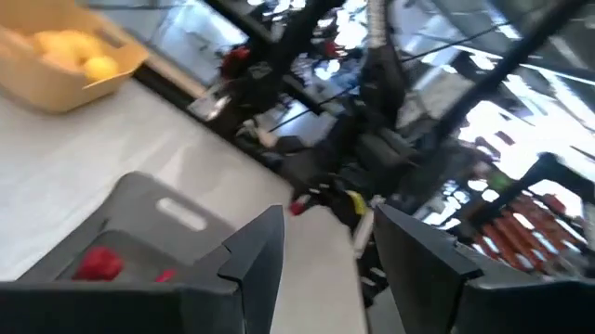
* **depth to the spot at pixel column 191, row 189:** 46.5 cm.
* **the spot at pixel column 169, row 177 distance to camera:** 45.4 cm.
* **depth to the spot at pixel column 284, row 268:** 46.6 cm.
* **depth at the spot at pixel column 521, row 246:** 301.2 cm.
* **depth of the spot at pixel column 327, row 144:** 44.9 cm.
